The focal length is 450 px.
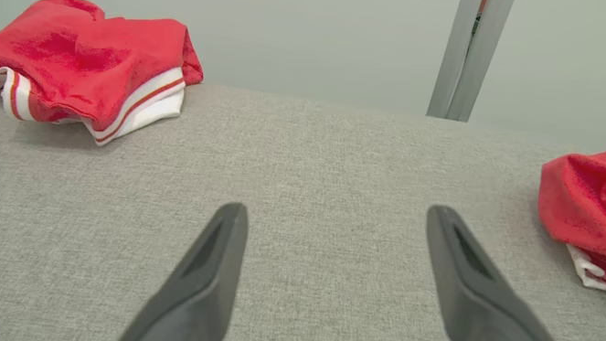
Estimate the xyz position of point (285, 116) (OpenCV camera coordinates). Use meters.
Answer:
(-0.015, -0.048, 0.399)

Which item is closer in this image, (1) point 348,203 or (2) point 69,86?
(1) point 348,203

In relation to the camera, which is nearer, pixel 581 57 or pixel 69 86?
pixel 69 86

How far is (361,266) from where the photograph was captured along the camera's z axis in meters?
0.24

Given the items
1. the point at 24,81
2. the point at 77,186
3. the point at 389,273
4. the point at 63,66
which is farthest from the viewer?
the point at 63,66

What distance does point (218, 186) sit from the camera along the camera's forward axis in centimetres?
29.1

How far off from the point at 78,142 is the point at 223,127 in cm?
10.5

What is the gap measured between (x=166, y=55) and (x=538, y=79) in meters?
0.60

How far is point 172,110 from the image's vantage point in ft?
1.20

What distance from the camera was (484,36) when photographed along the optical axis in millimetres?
687

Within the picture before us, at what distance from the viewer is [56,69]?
0.36m

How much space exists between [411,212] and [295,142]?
0.11 meters

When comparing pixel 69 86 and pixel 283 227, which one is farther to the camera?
pixel 69 86

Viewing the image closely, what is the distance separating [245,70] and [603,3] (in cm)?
55.4

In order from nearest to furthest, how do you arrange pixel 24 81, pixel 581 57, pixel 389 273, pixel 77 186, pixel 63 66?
pixel 389 273
pixel 77 186
pixel 24 81
pixel 63 66
pixel 581 57

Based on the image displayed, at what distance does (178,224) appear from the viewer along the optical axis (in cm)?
25.7

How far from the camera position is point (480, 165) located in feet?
1.18

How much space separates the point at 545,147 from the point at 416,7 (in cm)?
34.3

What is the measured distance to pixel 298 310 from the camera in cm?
21.6

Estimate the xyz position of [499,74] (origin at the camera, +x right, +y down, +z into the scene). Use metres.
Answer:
(0.318, -0.156, 0.716)

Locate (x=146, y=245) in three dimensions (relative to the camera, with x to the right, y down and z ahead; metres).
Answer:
(-0.084, 0.040, 0.242)

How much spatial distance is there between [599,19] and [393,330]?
0.67 meters

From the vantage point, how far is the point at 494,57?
27.68 inches
